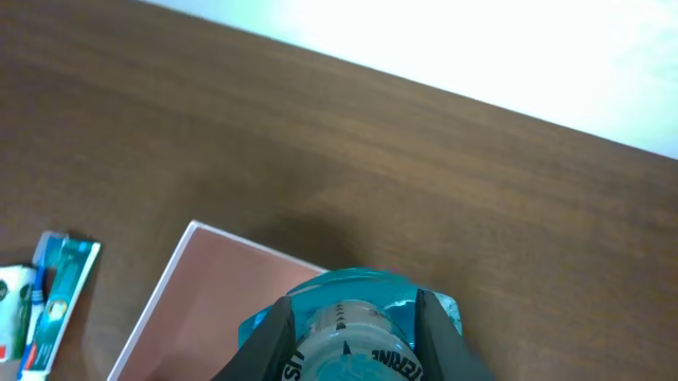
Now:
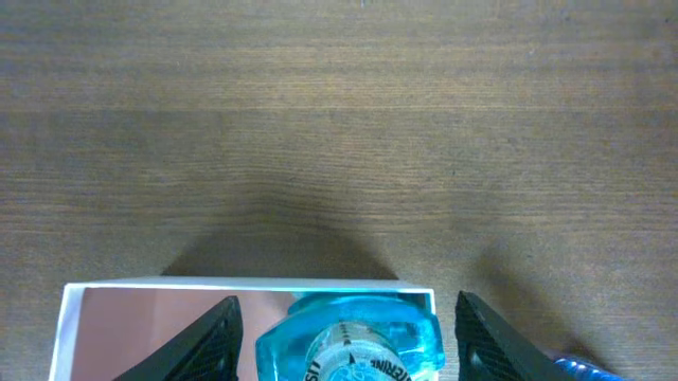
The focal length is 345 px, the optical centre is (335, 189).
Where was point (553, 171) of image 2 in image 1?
[517, 264]
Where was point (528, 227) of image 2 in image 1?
[488, 297]
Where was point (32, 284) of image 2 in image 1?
[141, 220]
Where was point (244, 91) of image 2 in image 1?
[320, 141]
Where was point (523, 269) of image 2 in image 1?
[476, 326]
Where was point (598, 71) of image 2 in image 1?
[569, 206]
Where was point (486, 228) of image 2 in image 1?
[458, 287]
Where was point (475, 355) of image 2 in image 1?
on the gripper
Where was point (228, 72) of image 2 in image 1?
[314, 126]
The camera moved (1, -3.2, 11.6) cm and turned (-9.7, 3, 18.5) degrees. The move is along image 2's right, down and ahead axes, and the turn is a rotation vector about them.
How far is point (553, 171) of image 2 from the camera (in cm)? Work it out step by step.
In image 1: (517, 264)
Lens distortion: small
Without the rotation = (517, 264) rotated by (9.7, -3, -18.5) degrees = (498, 148)
Parallax in x = 498 − 553 = -55 px
Pixels from centre = 498 − 335 = 163 px
Depth = (focal length × move right − pixels from centre × move ahead) / parallax = (345 × 1 − 163 × 11.6) / (-55) = (345 − 1890.8) / (-55) = -1545.8 / (-55) = 28.1 cm
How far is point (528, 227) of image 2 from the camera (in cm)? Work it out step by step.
In image 1: (488, 297)
Lens distortion: small
Without the rotation = (488, 297) rotated by (9.7, -3, -18.5) degrees = (479, 187)
Parallax in x = 479 − 528 = -49 px
Pixels from centre = 479 − 335 = 144 px
Depth = (focal length × move right − pixels from centre × move ahead) / parallax = (345 × 1 − 144 × 11.6) / (-49) = (345 − 1670.4) / (-49) = -1325.4 / (-49) = 27.0 cm
